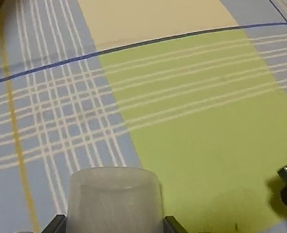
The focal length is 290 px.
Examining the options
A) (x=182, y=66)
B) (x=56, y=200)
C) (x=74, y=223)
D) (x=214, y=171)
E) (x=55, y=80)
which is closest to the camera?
(x=74, y=223)

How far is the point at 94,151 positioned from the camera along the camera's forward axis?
191 millimetres

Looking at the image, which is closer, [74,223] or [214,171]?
[74,223]

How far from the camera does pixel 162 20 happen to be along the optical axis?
267 millimetres

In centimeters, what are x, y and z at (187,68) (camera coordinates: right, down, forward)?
(3.6, -4.0, 24.0)

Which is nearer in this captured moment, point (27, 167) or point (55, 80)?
point (27, 167)

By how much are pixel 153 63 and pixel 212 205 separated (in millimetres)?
121

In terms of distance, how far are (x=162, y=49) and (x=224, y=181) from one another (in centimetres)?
12.1

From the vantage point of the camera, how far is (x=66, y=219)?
0.136 meters

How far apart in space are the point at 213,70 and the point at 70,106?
12.2 centimetres

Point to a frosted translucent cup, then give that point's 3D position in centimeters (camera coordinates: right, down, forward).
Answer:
(114, 214), at (-1.3, 4.6, 13.2)

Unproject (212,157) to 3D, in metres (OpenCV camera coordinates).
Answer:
(0.048, 0.028, 0.200)

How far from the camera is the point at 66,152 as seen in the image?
188mm

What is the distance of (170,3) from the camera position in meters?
0.283

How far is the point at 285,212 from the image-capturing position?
18.5 cm

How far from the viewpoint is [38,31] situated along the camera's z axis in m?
0.242

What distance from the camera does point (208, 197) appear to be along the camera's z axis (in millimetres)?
184

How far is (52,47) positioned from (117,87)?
6.9 centimetres
